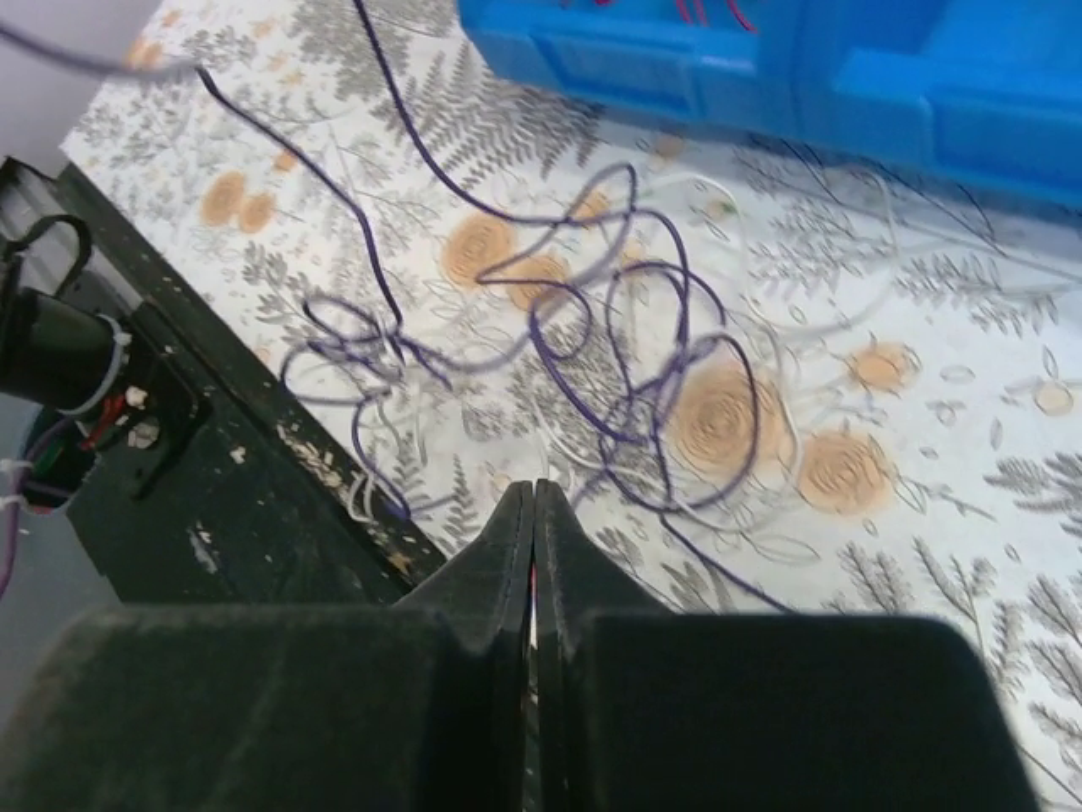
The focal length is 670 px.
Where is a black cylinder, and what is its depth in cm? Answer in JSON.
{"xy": [54, 345], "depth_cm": 36.7}
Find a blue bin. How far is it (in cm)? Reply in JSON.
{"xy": [952, 88], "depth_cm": 18.3}
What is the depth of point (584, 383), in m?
0.27
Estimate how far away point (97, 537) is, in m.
0.38
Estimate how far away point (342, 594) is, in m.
0.30
